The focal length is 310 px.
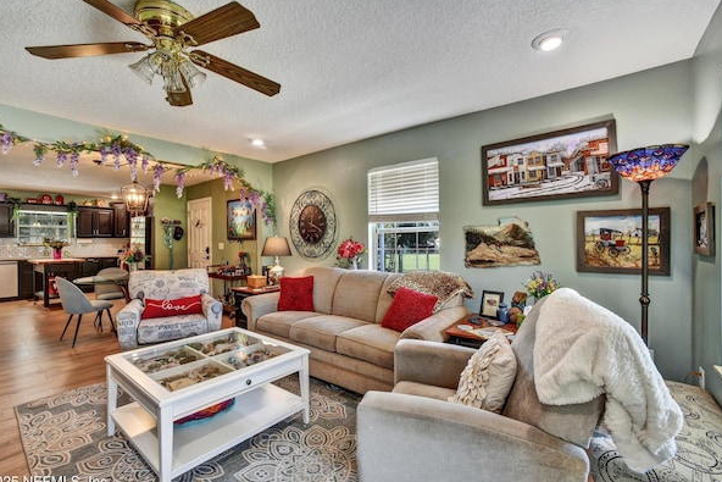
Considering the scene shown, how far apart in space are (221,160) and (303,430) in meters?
3.59

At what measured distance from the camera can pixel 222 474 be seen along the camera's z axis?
1.71 m

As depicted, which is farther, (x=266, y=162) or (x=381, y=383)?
(x=266, y=162)

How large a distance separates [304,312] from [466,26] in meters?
2.82

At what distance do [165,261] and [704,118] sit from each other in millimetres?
8009

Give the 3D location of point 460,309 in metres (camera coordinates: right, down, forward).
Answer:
(0.89, 0.61, 2.78)

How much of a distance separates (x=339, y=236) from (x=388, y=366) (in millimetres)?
2254

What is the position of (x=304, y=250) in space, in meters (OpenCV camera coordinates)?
(-0.85, 0.15, 4.68)

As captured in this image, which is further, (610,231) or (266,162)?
(266,162)

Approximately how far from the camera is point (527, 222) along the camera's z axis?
282 centimetres

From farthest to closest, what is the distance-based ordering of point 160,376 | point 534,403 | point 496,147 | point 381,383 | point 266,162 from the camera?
point 266,162, point 496,147, point 381,383, point 160,376, point 534,403

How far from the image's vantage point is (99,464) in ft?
5.88

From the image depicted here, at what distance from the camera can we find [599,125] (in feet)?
8.07

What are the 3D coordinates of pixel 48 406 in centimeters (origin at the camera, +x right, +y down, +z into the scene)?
(-240, 127, 241)

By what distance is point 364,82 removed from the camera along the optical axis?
8.22 feet

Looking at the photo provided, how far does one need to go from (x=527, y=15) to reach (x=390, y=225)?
2.42 metres

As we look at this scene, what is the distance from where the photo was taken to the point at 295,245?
15.7ft

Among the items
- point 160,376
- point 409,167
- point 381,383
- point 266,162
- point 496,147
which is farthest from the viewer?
point 266,162

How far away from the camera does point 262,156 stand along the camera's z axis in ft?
15.6

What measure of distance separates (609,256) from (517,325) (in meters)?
0.91

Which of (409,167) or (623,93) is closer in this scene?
(623,93)

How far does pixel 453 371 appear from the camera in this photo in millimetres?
1749

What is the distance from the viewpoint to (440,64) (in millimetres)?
2244
